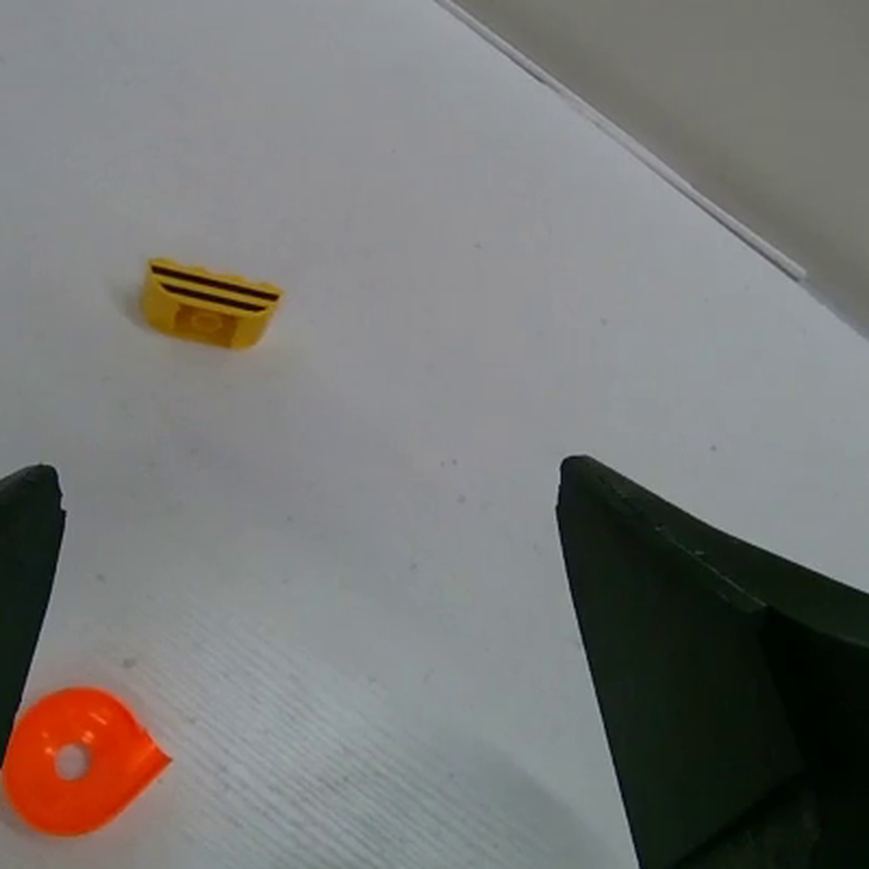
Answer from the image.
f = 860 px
To bring the orange disc within the gripper's grasp, should the gripper travel toward the camera image's right side?
Answer: No
To move the orange disc away from the middle of the image, do I slide it right or left?
Answer: Left
